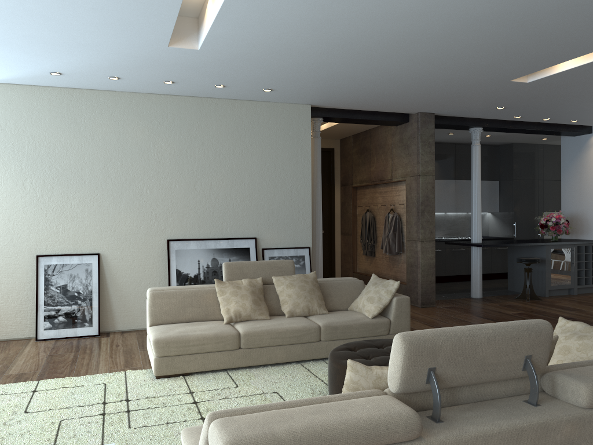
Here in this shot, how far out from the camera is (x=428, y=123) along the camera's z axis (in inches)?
311

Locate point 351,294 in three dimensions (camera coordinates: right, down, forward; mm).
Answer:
(612, 792, 5686)

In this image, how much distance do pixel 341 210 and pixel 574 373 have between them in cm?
828

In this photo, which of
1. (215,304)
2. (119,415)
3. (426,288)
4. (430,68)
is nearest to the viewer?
(119,415)

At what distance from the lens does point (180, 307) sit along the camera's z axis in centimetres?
504

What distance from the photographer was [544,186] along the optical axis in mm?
11590

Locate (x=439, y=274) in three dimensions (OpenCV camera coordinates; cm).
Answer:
(298, 108, 1067)

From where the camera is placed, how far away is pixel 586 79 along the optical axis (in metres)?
6.01

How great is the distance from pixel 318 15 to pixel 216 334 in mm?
2837

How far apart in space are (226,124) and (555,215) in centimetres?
611

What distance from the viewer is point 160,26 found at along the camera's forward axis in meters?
4.25

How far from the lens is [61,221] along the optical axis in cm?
619

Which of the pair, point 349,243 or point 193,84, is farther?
point 349,243

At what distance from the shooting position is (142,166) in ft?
21.3

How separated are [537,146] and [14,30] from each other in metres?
10.6

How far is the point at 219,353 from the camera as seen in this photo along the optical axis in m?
4.62

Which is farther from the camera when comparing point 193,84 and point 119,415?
point 193,84

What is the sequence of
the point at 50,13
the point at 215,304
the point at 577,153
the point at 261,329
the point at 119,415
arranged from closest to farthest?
the point at 119,415
the point at 50,13
the point at 261,329
the point at 215,304
the point at 577,153

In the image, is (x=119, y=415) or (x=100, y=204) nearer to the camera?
(x=119, y=415)

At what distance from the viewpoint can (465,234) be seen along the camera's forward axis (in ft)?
38.8

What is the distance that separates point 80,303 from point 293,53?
3.84m

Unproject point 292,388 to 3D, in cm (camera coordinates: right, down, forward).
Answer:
(-3, 135, 419)

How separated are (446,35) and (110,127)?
4094 millimetres
